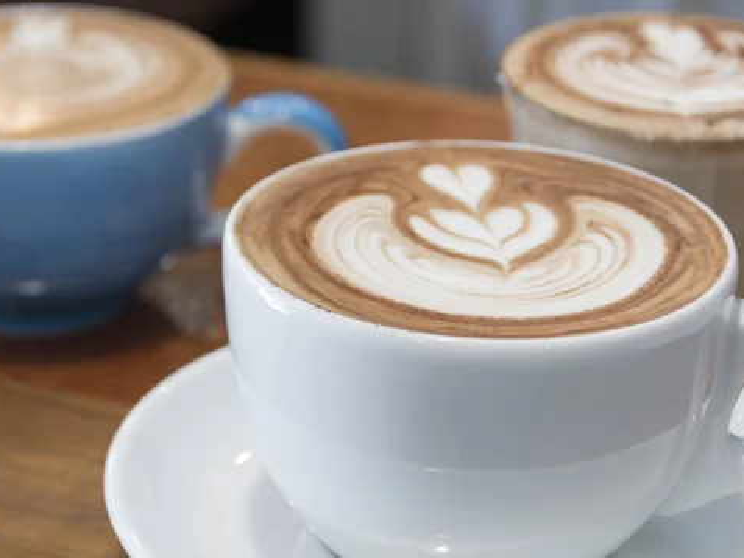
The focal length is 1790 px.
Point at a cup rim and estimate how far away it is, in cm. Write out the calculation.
Location: (584, 340)
Edges: (223, 242), (733, 289)
Size in the image = sqrt((733 - 223)^2 + (289 - 242)^2) = 512 px
True size ≈ 9.6 cm
Distance from the camera = focal length * true size / size in the image = 1790 * 9.6 / 512 = 33.6 cm
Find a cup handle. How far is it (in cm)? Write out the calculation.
Location: (270, 122)
Edges: (197, 243), (311, 98)
Size in the image = sqrt((311 - 197)^2 + (243 - 98)^2) = 184 px
True size ≈ 5.0 cm
Distance from the camera = focal length * true size / size in the image = 1790 * 5.0 / 184 = 48.6 cm
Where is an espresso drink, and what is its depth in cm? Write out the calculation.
Location: (479, 240)
Edges: (236, 226), (727, 254)
Size in the image = sqrt((727 - 236)^2 + (254 - 226)^2) = 492 px
True size ≈ 10.0 cm
Distance from the camera = focal length * true size / size in the image = 1790 * 10.0 / 492 = 36.4 cm
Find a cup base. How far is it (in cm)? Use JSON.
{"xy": [35, 318], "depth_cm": 46.6}
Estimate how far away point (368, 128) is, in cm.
58.6
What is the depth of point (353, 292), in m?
0.345
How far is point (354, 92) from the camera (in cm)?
61.7
